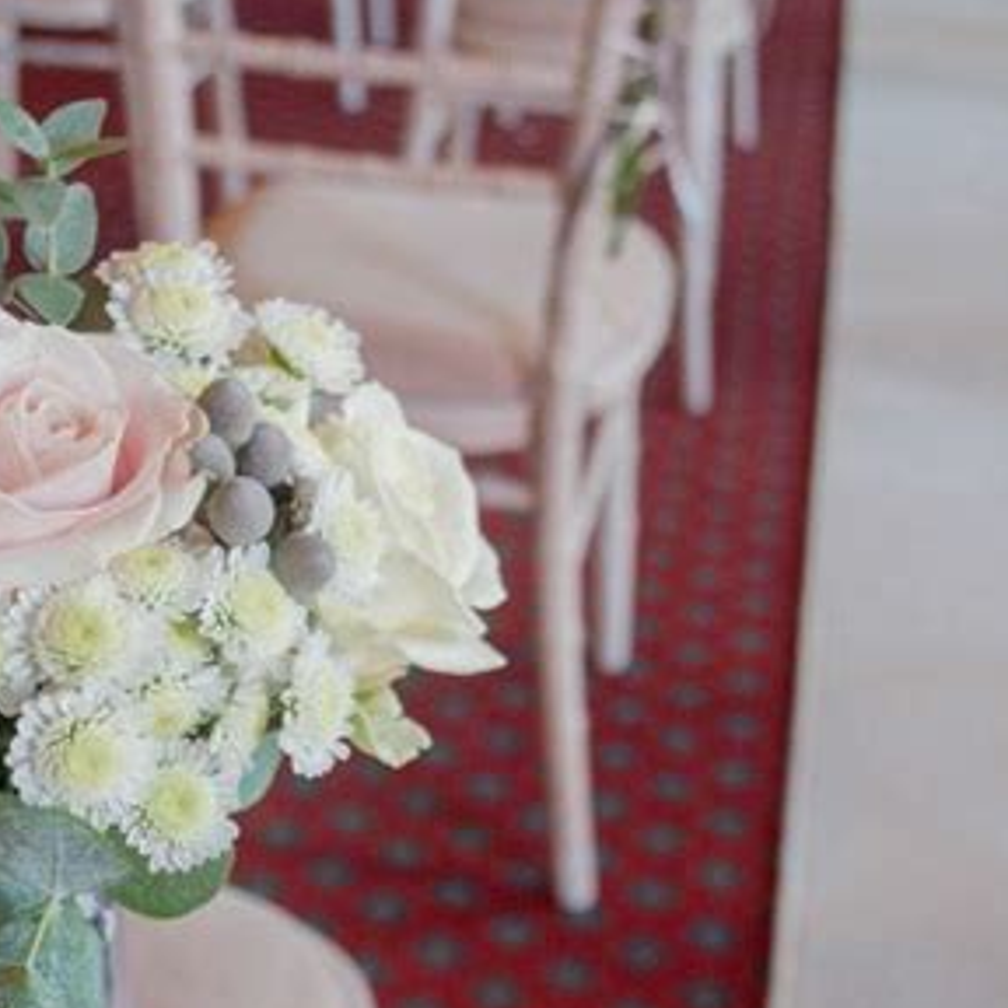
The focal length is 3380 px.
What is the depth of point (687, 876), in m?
2.32
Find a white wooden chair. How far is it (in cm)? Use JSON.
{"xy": [411, 218], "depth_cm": 230.1}
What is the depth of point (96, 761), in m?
1.25
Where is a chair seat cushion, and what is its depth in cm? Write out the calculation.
Location: (449, 295)
Edge pixels: (215, 225), (656, 355)
Apparent size = √((656 − 215)² + (355 − 225)²) = 460 px
Actual size ≈ 30.3 cm
Distance = focal length × actual size ÷ apparent size = 3380 × 30.3 ÷ 460 = 222.6 cm
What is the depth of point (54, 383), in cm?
126.4
